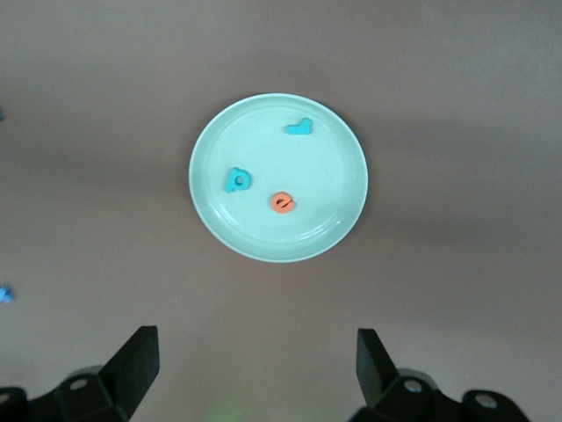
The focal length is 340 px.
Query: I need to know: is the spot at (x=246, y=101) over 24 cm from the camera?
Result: yes
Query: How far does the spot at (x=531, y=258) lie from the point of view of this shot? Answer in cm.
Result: approximately 41.8 cm
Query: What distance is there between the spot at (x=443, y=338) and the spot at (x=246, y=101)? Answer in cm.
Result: approximately 41.7 cm
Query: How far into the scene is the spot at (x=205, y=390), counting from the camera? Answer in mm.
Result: approximately 567 mm
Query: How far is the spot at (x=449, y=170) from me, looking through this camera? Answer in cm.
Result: approximately 38.1 cm
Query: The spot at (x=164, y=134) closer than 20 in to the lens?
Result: yes
